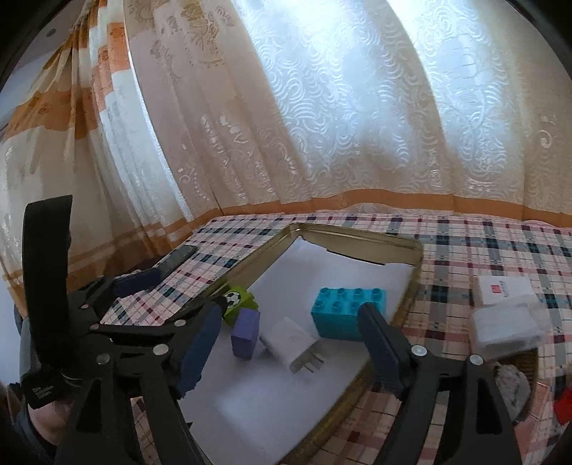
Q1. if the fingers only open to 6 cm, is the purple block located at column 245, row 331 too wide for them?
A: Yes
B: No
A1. B

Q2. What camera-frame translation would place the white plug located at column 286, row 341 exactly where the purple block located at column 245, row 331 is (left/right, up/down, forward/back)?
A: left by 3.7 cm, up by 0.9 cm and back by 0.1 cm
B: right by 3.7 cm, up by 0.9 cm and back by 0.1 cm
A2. A

